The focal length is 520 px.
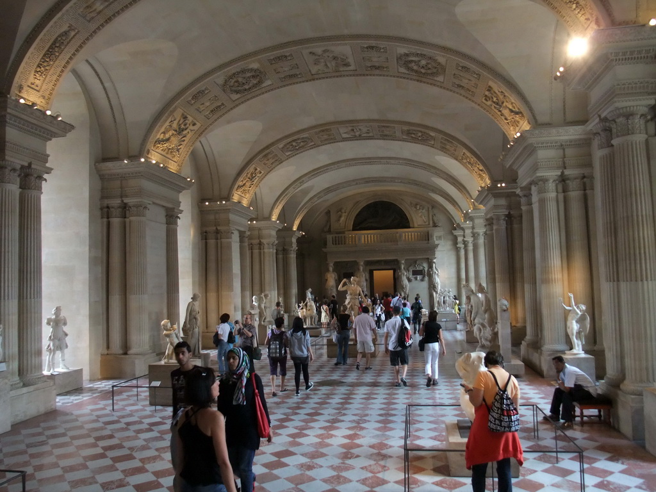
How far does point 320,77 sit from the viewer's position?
14664mm

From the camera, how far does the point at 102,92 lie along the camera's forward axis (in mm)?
13047

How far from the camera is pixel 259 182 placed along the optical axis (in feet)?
70.4

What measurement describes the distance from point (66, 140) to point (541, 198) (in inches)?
462

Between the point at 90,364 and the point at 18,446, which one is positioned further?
the point at 90,364

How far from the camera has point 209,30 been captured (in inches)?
464

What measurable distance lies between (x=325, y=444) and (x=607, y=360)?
14.5ft

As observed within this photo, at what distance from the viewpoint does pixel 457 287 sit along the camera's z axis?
34000mm

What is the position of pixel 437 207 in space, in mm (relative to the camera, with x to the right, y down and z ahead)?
(7244, -2570, 34219)

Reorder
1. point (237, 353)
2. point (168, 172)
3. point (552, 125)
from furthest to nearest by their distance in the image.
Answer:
1. point (168, 172)
2. point (552, 125)
3. point (237, 353)

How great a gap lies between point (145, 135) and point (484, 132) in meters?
10.8

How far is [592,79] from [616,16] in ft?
2.79

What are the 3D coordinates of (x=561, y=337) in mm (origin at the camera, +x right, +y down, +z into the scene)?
(5268, 2074, 11641)

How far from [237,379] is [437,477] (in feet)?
8.89

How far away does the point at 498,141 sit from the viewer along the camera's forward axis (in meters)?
17.6

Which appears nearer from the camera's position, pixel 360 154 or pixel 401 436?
pixel 401 436

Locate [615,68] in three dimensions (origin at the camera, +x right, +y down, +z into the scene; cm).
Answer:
(393, -243, 706)

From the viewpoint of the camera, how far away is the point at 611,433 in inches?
283

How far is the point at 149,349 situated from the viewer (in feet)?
44.2

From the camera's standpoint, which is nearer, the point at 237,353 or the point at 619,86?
the point at 237,353

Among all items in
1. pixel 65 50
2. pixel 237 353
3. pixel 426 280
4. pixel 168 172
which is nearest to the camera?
pixel 237 353

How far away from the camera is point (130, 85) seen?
1307 cm

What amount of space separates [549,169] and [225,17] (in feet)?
25.9
